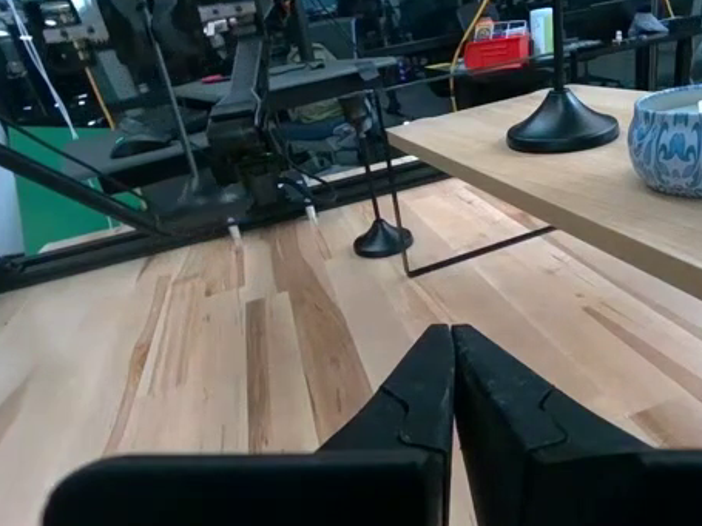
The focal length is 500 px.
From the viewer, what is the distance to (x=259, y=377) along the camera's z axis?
0.402 meters

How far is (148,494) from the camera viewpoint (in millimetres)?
37

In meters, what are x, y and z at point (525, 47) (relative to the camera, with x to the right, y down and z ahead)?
(0.813, -1.007, 2.232)

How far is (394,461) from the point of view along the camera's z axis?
0.035 m

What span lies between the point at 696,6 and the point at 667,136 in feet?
11.433

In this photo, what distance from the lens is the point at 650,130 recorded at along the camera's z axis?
195 mm

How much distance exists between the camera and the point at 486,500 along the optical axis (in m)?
0.074

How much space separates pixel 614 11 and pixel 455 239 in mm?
2630

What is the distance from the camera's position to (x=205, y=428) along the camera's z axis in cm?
36.2

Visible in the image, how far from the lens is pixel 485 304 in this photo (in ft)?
1.386

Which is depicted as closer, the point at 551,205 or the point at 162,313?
the point at 551,205

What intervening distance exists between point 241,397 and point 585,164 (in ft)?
0.947

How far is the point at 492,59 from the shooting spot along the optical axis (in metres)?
2.281

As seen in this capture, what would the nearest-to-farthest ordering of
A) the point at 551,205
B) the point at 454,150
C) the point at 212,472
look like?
the point at 212,472
the point at 551,205
the point at 454,150

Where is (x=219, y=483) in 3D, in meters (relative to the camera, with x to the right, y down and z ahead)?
(-0.009, 0.015, 0.036)

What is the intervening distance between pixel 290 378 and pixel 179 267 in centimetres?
32.5

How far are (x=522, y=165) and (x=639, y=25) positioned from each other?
112.89 inches

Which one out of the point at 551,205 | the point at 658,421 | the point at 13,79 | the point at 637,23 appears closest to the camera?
the point at 551,205

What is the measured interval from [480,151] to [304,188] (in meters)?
0.446

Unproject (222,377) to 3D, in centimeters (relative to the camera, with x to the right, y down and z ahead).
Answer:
(-10.1, 9.1, 41.4)

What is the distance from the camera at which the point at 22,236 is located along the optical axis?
2635mm

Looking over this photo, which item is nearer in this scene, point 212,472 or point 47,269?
point 212,472

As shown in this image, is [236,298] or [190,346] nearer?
[190,346]
